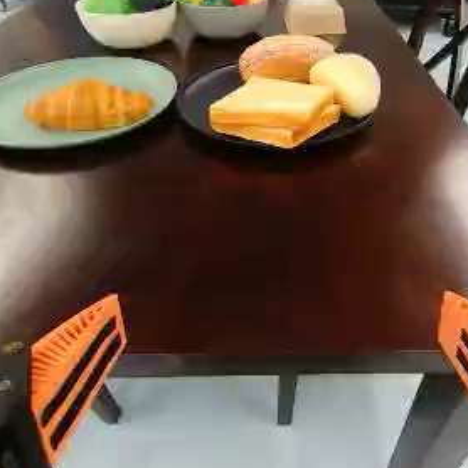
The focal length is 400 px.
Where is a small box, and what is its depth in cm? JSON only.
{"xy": [312, 12], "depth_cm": 65.1}
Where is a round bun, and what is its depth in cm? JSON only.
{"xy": [354, 79], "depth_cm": 47.0}
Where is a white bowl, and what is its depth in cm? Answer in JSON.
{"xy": [143, 29], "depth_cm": 65.0}
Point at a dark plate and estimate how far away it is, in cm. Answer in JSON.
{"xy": [211, 85], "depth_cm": 55.6}
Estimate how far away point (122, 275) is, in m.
0.308
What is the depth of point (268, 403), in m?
0.905
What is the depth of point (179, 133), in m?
0.476
